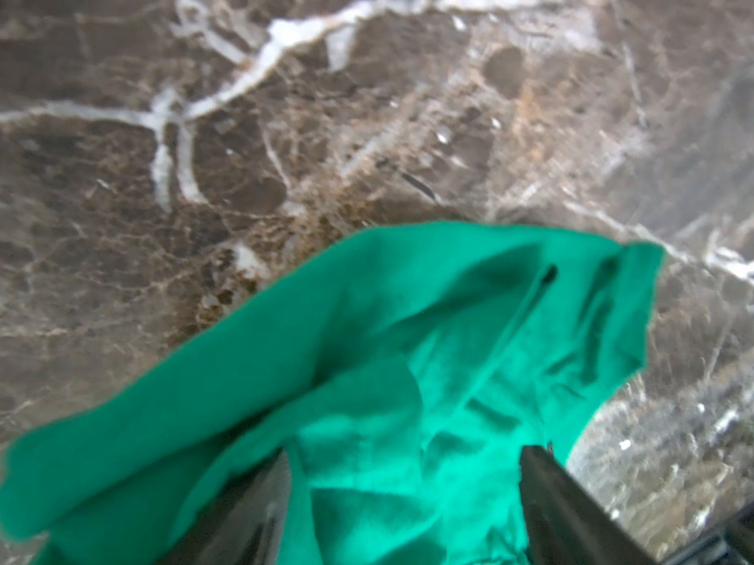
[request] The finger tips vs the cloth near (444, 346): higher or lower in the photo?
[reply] Lower
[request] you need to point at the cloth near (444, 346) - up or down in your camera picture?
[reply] Up
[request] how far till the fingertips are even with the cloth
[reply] Around 3.7 cm
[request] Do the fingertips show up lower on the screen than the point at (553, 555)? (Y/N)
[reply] N
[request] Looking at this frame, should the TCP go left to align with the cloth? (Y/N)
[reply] N
